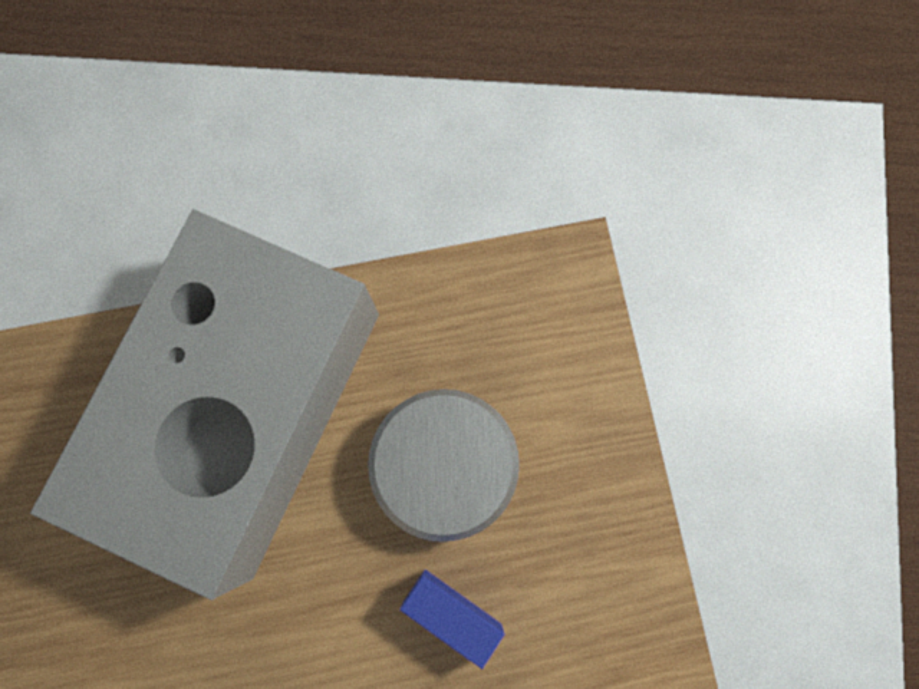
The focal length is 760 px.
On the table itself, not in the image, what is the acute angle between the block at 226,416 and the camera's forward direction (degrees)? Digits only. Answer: 23
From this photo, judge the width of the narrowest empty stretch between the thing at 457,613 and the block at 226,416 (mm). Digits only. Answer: 86
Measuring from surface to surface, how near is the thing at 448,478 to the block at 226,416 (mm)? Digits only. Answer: 33
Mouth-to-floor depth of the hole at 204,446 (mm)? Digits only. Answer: 46
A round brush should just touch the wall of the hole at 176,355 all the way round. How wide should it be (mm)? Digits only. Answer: 9
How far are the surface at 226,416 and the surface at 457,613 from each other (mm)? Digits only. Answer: 169
